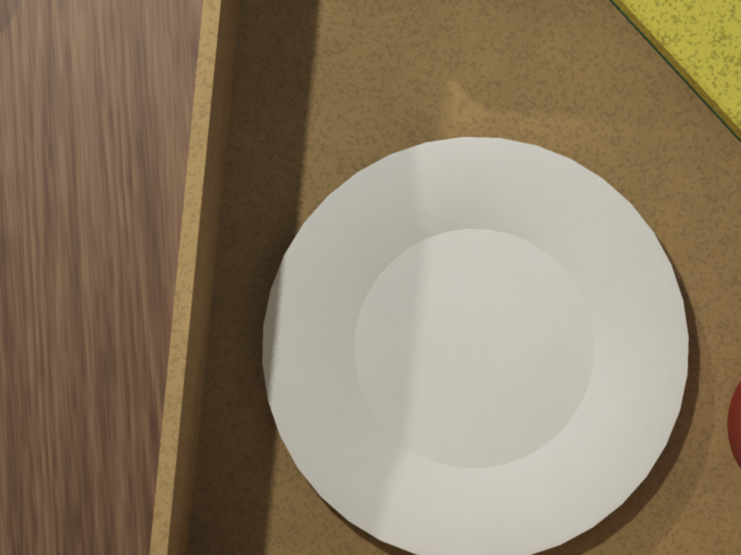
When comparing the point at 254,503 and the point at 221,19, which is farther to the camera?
the point at 254,503

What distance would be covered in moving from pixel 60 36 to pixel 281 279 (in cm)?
15.5

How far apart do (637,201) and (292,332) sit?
0.17 m

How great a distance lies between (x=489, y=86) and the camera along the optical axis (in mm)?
1005

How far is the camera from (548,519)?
3.270 feet

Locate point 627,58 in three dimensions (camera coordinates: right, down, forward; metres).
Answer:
(0.121, -0.103, 1.005)

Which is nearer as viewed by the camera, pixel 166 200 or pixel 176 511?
pixel 176 511

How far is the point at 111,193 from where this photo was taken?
1009 mm

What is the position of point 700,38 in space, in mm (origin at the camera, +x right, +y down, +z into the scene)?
(150, -109, 975)

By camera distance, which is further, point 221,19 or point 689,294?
point 689,294

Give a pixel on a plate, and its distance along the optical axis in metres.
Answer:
(475,348), 1.004 metres

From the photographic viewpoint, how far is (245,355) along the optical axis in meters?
1.01

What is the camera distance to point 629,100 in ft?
3.30

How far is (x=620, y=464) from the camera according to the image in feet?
3.27

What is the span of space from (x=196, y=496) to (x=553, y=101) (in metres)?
0.25

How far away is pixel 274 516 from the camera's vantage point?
1.01 meters

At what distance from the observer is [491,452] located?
1005 mm

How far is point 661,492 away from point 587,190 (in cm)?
14.7
